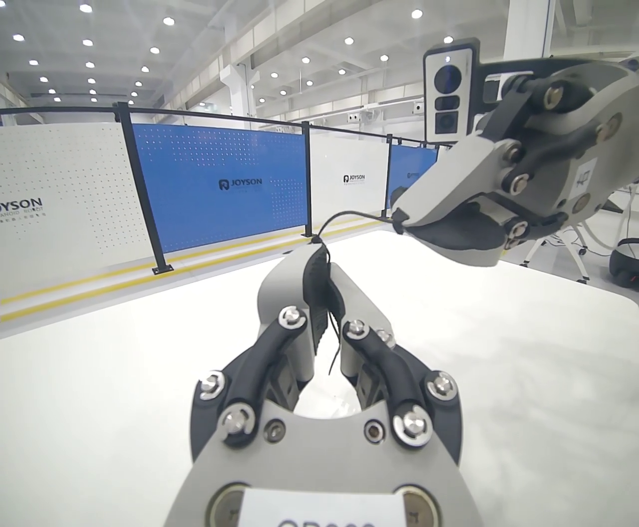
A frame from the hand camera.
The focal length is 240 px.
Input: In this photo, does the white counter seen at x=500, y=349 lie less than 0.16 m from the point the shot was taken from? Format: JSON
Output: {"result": false}
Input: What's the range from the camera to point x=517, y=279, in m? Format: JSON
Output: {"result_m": 0.45}
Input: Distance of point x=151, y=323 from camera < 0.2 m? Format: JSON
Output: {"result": false}
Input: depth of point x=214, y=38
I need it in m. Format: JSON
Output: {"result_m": 3.95}
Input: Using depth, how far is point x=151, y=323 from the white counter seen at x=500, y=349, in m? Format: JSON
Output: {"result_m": 0.47}
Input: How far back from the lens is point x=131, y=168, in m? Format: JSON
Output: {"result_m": 1.55}
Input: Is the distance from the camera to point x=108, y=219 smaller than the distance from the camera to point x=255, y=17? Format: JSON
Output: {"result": true}
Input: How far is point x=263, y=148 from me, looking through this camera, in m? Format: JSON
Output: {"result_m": 2.16}
